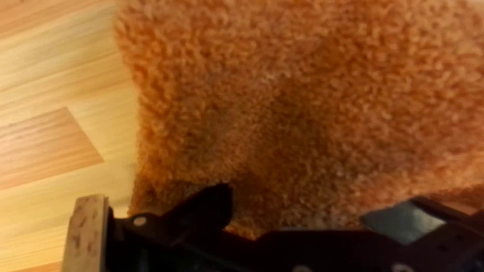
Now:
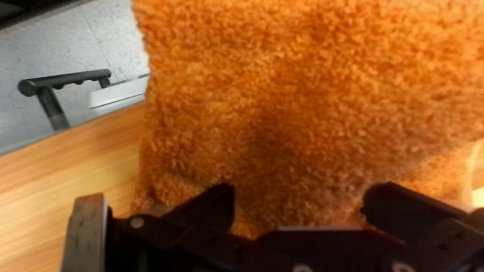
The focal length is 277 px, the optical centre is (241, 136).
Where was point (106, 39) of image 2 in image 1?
out of view
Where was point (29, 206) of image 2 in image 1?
out of view
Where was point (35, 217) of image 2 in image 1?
out of view
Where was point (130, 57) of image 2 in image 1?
out of view
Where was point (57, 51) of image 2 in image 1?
out of view
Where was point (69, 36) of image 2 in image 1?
out of view
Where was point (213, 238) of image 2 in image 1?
on the gripper
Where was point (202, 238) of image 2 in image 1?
on the gripper
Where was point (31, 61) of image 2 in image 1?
out of view
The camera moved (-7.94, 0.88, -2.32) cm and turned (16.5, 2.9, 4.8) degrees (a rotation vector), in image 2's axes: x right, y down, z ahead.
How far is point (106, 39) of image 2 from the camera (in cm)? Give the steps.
In image 1: out of view, so can't triangulate
Depth by eye ≈ 62.7 cm
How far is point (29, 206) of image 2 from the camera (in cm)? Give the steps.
In image 1: out of view, so can't triangulate
Depth by eye ≈ 12.9 cm
